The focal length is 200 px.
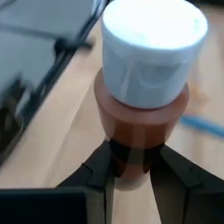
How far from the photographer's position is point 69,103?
0.244 m

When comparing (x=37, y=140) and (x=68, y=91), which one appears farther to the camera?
(x=68, y=91)

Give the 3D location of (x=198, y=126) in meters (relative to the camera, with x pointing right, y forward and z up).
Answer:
(0.098, 0.228, -0.017)

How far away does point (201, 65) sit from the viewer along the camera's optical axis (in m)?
0.304

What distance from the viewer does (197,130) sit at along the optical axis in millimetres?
224

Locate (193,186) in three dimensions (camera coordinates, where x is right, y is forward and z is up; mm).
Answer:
(24, 59, -22)

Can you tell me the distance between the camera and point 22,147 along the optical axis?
7.98 inches

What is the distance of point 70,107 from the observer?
0.240m

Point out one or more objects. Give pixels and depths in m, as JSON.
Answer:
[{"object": "brown paint bottle", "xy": [151, 93], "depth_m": 0.054}]

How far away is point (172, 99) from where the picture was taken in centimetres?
5.8

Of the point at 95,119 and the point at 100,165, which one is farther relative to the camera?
the point at 95,119

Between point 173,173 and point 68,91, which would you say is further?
point 68,91

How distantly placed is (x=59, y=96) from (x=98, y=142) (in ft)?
0.274

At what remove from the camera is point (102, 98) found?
61mm

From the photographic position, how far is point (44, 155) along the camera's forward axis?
0.197 metres

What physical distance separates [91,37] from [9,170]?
250 millimetres

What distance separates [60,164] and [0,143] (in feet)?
0.185

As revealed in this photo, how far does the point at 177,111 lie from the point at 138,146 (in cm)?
1.8
